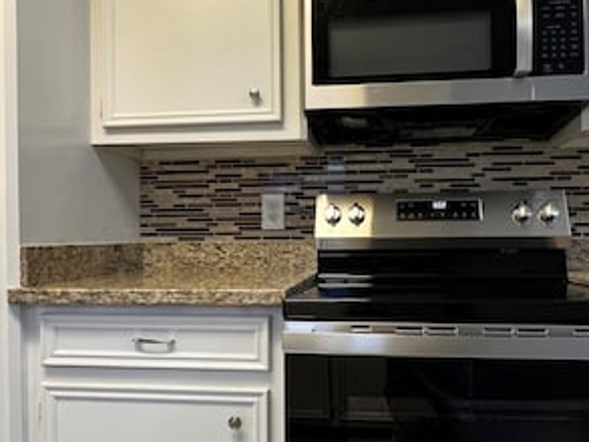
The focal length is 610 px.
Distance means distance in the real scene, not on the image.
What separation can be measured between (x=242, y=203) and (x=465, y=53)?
34.5 inches

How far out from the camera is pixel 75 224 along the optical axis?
1.75 meters

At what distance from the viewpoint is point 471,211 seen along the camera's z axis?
1.59 m

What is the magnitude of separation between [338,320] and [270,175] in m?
0.91

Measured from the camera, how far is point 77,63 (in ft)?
5.88

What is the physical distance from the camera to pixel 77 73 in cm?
179

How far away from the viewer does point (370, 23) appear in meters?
1.61

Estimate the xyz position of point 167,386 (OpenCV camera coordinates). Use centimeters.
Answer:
(-29, 39, 142)

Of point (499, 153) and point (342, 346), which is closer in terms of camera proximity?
point (342, 346)

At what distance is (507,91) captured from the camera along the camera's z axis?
1.53 meters

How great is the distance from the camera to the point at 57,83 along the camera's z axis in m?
1.69

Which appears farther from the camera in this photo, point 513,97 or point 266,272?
point 266,272

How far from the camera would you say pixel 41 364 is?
1.49 meters

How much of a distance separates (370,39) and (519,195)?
1.86ft

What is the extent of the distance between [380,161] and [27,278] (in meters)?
1.09

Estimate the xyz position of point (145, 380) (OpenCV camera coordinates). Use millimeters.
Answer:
(-344, 377, 1433)

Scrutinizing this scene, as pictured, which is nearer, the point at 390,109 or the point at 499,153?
the point at 390,109

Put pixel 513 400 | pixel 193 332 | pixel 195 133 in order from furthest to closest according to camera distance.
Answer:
pixel 195 133 > pixel 193 332 > pixel 513 400

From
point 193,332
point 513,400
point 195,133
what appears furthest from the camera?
point 195,133

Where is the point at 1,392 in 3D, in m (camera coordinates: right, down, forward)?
(-0.69, 0.41, 1.46)

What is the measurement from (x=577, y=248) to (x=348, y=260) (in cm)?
76

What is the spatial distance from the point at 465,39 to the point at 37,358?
1329mm

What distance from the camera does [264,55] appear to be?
1757 millimetres
